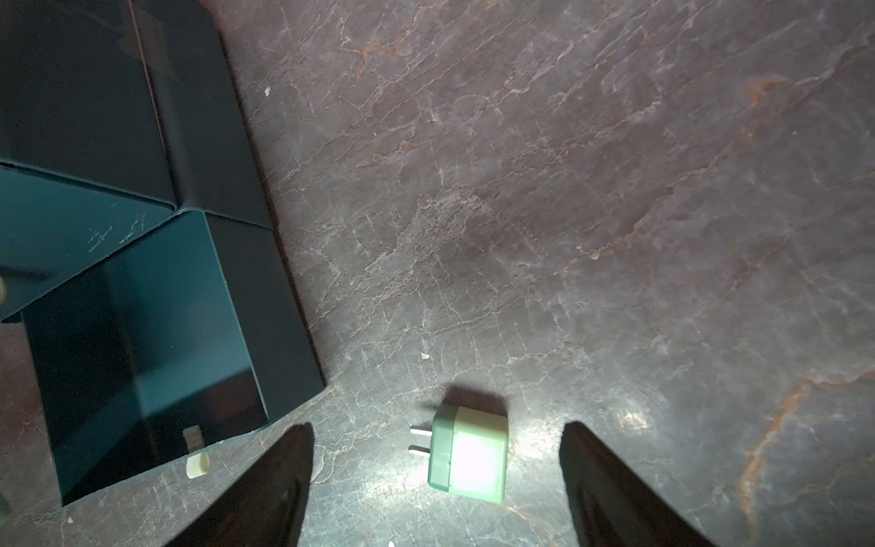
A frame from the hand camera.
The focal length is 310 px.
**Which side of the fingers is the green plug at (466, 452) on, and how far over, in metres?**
0.019 m to the right.

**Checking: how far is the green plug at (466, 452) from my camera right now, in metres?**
0.180 m.

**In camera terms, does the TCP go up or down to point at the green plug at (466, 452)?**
Down.

